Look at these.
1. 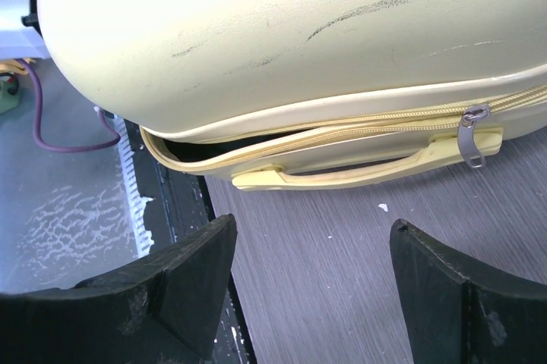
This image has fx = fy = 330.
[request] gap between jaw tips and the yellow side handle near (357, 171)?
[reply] 0.113 m
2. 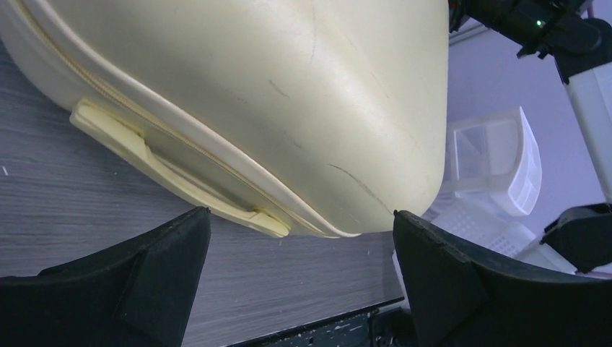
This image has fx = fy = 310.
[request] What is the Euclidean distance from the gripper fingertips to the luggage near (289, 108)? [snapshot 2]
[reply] 0.062 m
